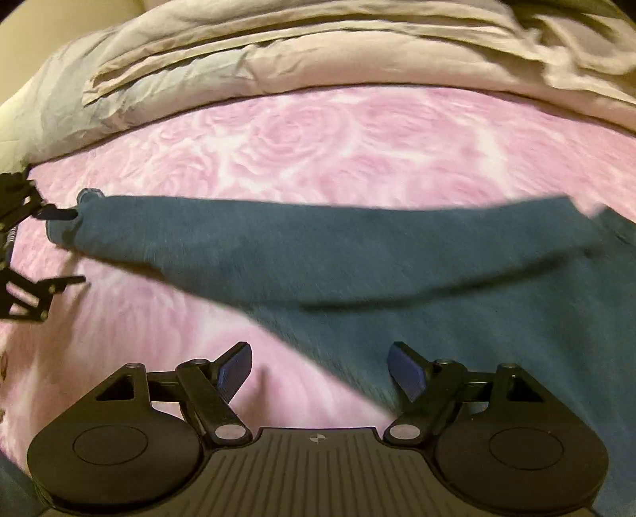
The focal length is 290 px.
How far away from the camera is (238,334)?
19.8 centimetres

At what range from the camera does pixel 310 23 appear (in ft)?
0.86

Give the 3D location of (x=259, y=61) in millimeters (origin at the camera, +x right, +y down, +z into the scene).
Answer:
(-75, -285, 307)

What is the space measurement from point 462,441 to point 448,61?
0.38 m

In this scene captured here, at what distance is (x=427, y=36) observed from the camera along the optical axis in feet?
0.82

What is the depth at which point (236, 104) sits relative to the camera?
0.36 metres

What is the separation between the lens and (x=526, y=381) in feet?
0.23

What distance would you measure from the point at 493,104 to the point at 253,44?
325 mm

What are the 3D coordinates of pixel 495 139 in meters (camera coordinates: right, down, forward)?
(0.205, -0.157, 0.264)

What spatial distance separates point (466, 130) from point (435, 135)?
0.04m

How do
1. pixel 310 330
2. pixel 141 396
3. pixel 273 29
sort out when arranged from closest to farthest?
pixel 141 396 < pixel 310 330 < pixel 273 29

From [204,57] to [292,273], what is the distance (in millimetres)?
370

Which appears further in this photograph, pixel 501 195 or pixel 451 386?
pixel 501 195

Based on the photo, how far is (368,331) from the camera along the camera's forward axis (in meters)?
0.19

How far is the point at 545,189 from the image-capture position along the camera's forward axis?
0.23 m

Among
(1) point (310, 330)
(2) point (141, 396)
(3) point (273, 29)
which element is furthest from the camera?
(3) point (273, 29)

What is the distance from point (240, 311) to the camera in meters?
0.20

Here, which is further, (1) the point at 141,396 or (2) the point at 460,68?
(2) the point at 460,68

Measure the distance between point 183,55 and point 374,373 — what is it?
480 mm

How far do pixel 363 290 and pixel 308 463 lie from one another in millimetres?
154

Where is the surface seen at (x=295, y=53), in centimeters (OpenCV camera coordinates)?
(-2.5, -28.1, 29.1)

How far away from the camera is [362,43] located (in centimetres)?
26.7

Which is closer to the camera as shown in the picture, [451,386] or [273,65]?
[451,386]
